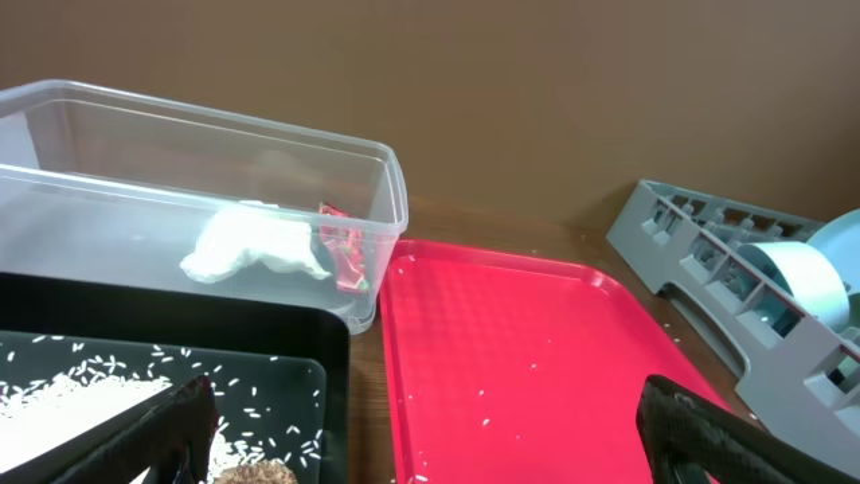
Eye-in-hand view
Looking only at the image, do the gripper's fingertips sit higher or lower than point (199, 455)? higher
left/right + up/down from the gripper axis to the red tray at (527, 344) 8.8 cm to the right, 18.7 cm down
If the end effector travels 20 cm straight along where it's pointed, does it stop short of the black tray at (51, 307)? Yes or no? no
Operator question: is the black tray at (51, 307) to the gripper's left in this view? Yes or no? yes
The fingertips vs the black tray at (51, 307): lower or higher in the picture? lower
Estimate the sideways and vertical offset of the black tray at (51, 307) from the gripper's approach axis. 23.9 cm to the left, 8.4 cm down
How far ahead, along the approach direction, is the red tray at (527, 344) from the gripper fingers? roughly 24.8 cm
